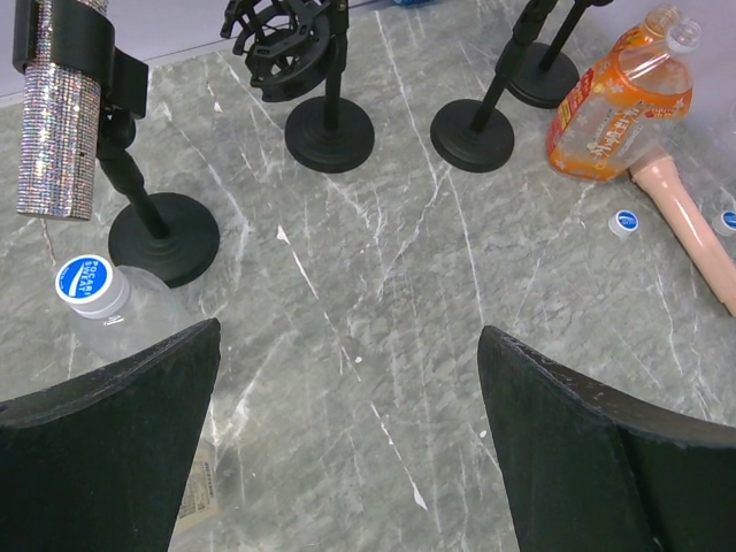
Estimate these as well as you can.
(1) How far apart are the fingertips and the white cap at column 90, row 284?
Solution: 16.9cm
